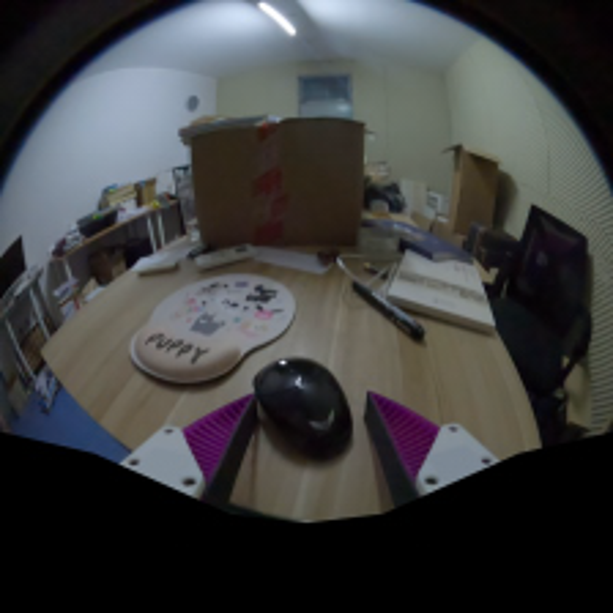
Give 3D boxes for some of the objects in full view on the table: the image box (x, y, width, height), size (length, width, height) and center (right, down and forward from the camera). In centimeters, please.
- black computer mouse: [255, 358, 98, 99], [7.8, 5.4, 4.5], [0.0, 8.1, 17.3] cm

